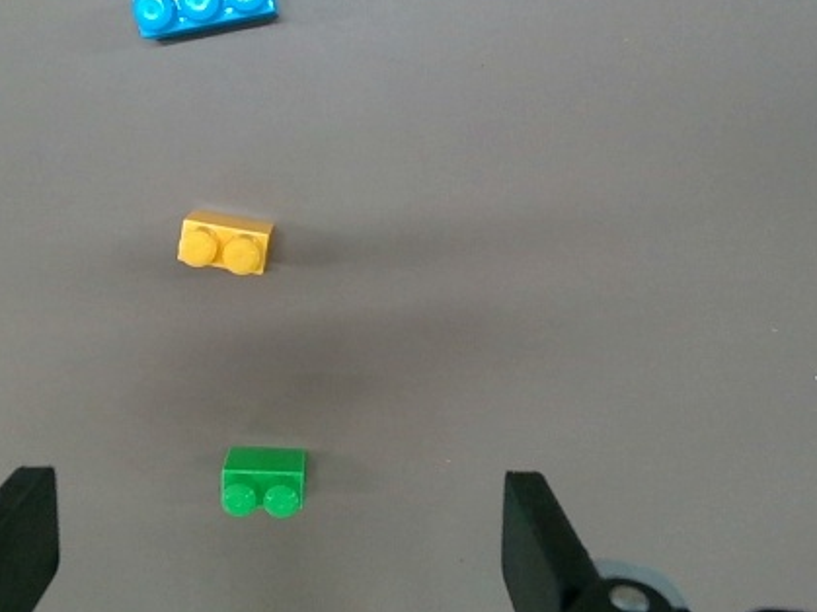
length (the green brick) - 65 mm
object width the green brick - 44 mm
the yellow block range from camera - 540 mm
